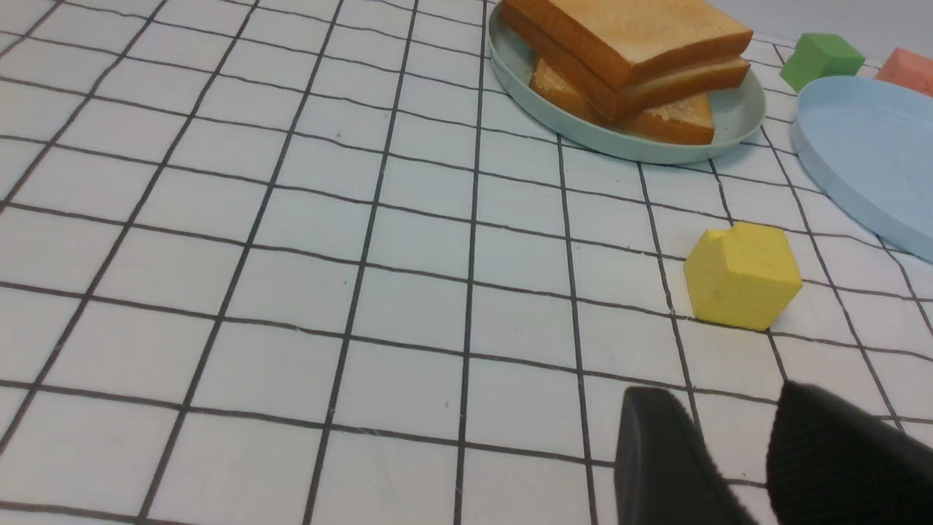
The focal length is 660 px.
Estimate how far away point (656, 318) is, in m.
0.297
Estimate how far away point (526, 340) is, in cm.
27.2
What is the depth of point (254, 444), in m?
0.218
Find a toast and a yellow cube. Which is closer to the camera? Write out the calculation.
Toast: pixel (634, 44), depth: about 35.9 cm
Yellow cube: pixel (743, 275), depth: about 28.1 cm
Comparison: 28.1 < 35.9
Answer: yellow cube
